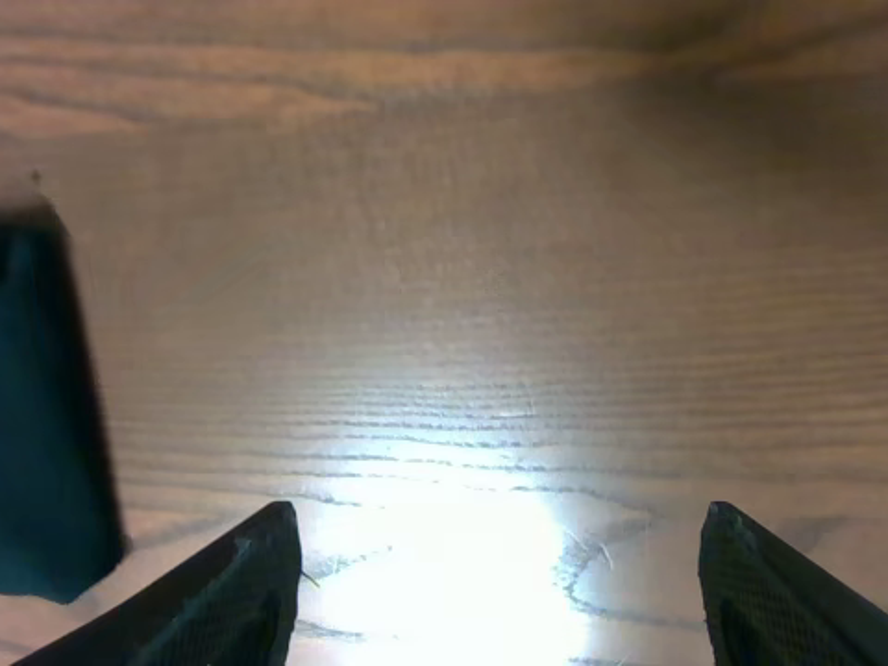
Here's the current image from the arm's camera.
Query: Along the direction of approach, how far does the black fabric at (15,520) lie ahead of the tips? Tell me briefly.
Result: Roughly 13.6 centimetres.
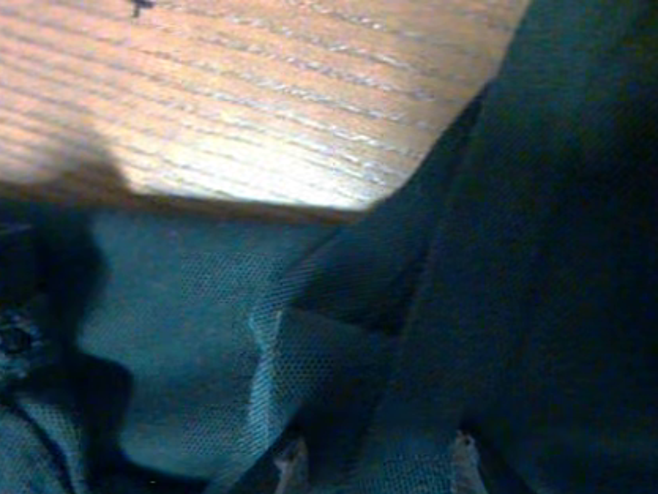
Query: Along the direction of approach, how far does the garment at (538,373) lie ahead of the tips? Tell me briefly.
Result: Roughly 1.2 centimetres.
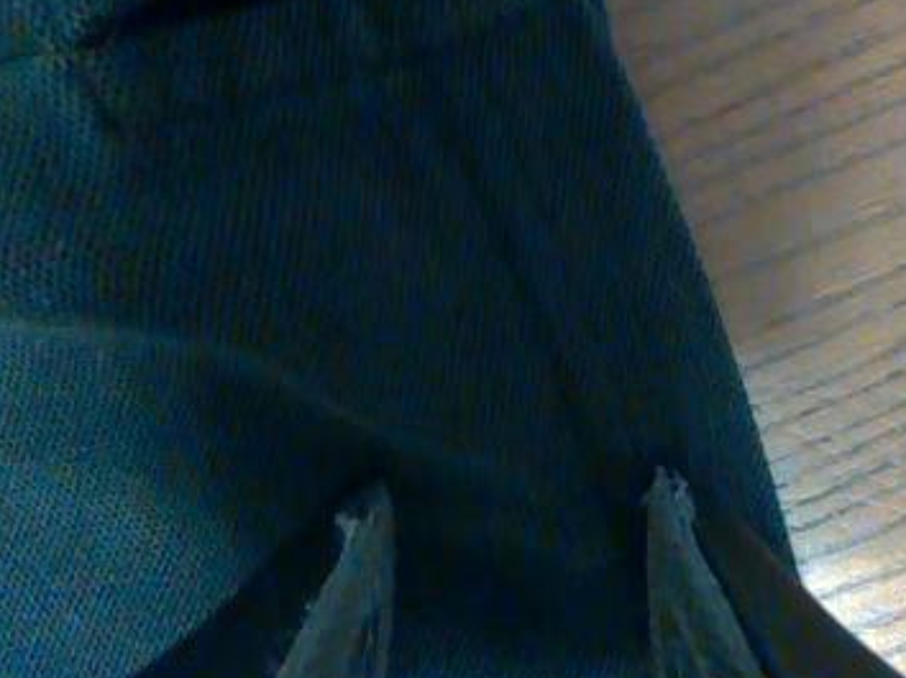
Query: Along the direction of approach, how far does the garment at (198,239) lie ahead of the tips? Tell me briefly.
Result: Roughly 0.7 centimetres.
